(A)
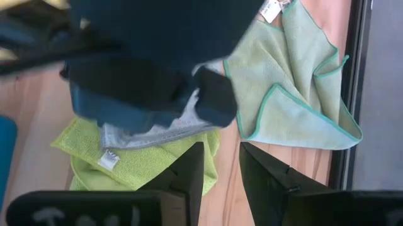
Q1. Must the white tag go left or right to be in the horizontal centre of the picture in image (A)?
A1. right

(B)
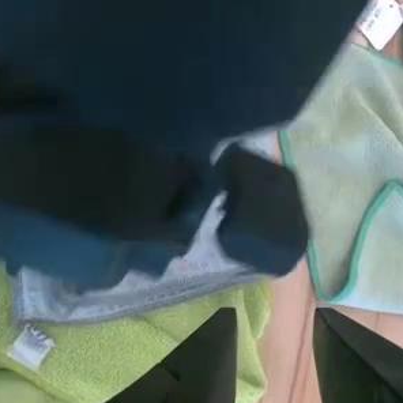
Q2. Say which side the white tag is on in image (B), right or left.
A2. left

